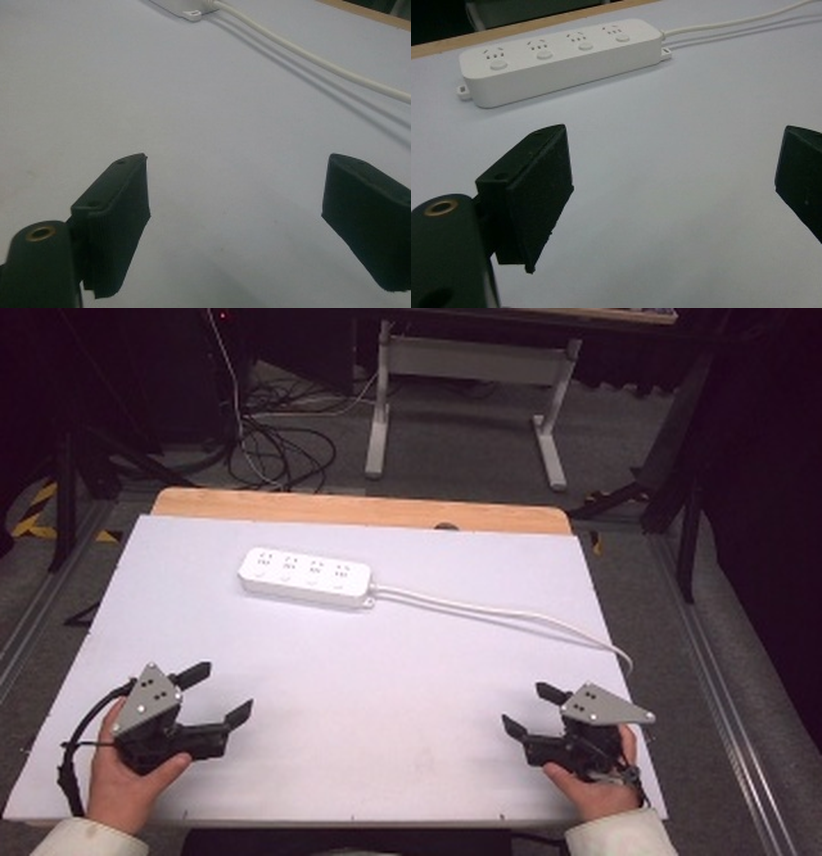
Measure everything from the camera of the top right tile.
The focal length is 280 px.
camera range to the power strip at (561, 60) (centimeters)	26
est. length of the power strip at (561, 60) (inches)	8
